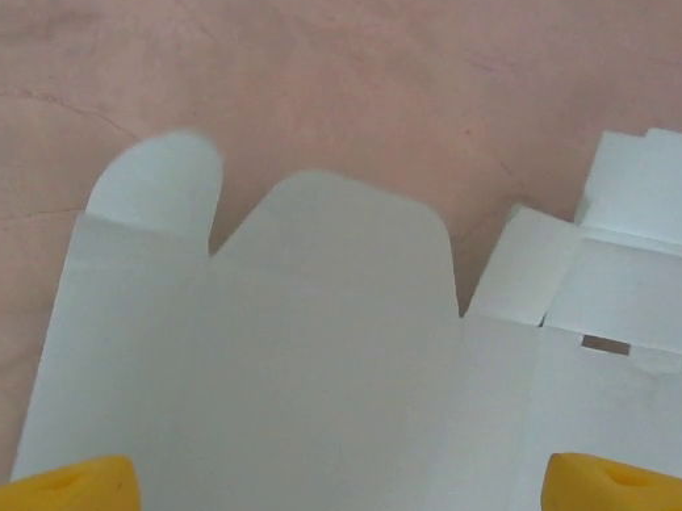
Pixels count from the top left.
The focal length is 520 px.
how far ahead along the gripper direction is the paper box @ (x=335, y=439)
3.4 inches
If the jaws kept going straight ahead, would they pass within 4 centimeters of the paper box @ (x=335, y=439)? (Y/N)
N
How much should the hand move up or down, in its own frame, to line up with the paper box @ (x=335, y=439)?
2.7 inches down
